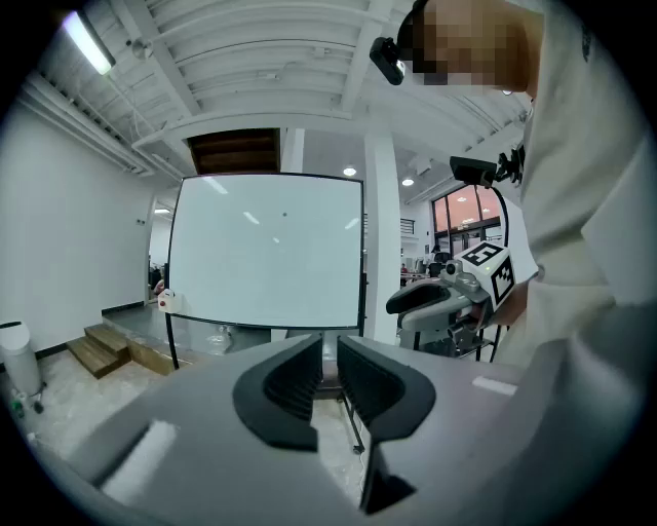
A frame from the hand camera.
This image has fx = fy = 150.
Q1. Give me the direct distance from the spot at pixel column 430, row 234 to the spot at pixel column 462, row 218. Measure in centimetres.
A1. around 177.0 centimetres

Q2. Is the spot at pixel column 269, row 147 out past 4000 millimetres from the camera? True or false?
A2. false

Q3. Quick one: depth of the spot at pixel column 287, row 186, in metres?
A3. around 0.838 metres

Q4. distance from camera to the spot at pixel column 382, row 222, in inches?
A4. around 47.5 inches

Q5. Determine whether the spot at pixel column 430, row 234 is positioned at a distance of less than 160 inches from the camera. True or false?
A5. false

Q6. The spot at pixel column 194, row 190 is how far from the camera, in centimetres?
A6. around 75.2 centimetres

